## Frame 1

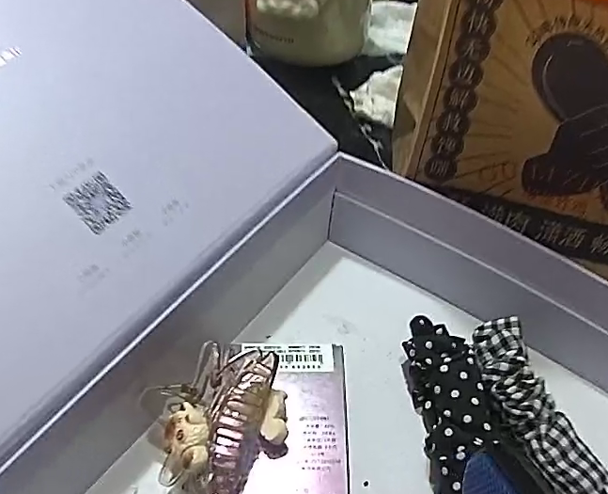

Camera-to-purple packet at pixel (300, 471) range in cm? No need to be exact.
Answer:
20
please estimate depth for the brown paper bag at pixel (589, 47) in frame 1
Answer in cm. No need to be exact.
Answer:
21
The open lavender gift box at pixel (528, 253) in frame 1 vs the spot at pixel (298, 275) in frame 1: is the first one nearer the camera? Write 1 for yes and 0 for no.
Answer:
1
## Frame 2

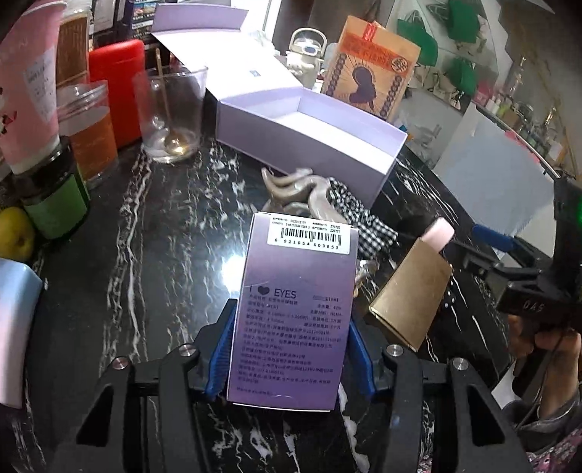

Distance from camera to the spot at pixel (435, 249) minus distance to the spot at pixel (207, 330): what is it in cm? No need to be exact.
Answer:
11
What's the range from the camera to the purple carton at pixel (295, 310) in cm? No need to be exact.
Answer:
10
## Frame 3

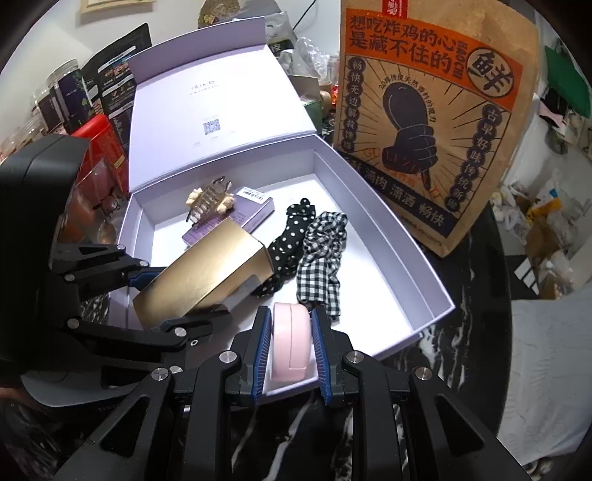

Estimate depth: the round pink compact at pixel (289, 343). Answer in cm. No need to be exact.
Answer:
11
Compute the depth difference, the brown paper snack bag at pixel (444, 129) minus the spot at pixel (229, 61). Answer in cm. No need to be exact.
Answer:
-12
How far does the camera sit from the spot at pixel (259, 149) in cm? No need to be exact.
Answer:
23
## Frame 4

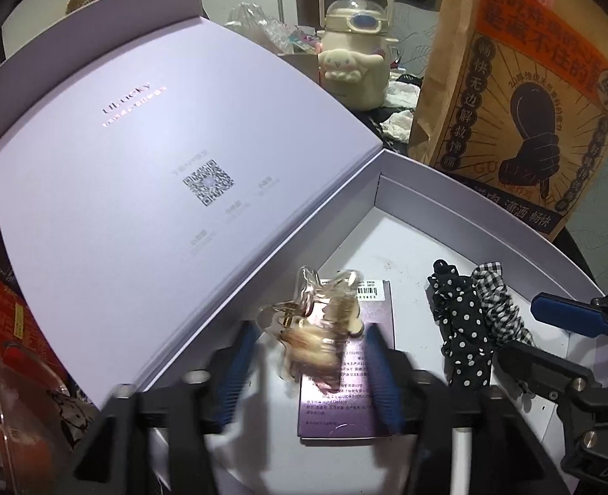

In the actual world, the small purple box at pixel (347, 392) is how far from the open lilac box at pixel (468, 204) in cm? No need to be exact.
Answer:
14
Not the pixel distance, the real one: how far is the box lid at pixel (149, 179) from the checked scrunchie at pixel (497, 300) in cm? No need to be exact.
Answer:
20
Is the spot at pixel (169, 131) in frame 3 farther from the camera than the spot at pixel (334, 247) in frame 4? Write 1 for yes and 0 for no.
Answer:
1
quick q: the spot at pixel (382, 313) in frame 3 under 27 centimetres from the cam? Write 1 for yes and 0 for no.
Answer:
1
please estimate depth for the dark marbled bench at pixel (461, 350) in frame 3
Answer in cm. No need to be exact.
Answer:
14
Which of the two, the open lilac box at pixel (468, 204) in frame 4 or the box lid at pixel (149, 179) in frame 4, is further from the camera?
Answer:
open lilac box
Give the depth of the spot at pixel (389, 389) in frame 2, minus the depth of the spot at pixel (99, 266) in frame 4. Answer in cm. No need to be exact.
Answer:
-3
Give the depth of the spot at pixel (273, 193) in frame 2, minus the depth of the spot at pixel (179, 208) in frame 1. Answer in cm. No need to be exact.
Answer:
-4
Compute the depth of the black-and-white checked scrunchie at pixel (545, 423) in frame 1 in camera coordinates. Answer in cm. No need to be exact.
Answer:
20
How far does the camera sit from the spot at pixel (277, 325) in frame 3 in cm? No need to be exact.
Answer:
11
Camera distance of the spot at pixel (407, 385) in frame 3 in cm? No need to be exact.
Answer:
6
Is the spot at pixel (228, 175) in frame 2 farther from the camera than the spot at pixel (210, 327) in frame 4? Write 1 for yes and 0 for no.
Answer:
1
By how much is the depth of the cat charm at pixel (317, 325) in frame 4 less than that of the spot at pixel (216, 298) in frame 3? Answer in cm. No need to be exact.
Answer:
4
